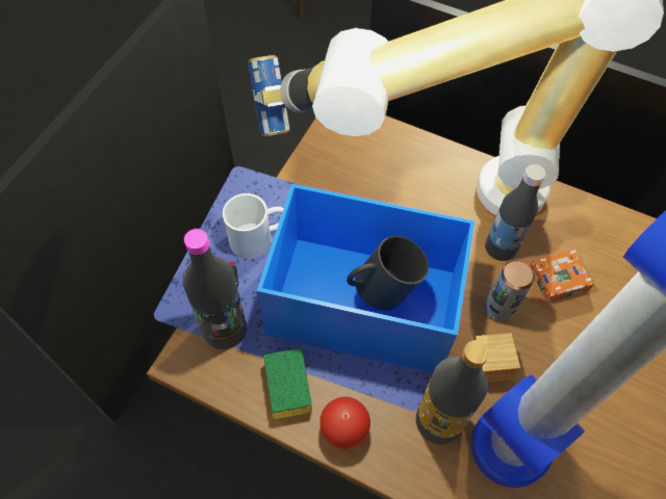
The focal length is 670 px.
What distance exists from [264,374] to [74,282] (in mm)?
500

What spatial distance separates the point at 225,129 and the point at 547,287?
3.056 feet

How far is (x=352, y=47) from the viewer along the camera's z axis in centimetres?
92.5

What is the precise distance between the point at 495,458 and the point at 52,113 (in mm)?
1986

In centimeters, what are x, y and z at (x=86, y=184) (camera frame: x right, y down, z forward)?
(-46.3, -12.2, 126.5)

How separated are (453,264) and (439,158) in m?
0.260

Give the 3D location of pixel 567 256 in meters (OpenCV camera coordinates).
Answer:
(0.418, 0.012, 1.198)

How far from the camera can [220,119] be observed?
167.0 cm

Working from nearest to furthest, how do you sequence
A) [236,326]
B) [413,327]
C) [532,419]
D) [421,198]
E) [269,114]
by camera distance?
[532,419]
[413,327]
[236,326]
[269,114]
[421,198]

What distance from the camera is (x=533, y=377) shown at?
94.1 centimetres

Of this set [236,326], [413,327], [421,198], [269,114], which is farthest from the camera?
[421,198]

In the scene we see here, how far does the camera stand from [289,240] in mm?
1153

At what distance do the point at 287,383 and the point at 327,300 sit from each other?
17.7 cm

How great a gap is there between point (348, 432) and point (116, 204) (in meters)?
0.710

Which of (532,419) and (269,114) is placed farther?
(269,114)

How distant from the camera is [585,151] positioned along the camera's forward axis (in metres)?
1.523

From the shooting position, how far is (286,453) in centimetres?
178.7

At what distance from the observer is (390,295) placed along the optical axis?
1067 millimetres

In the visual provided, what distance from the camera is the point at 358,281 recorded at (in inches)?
42.76

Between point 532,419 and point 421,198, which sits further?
point 421,198

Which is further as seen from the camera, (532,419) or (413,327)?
(413,327)

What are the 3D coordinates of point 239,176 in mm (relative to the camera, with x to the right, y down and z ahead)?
(-181, -143, 1309)

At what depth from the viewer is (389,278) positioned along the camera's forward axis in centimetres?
103.6
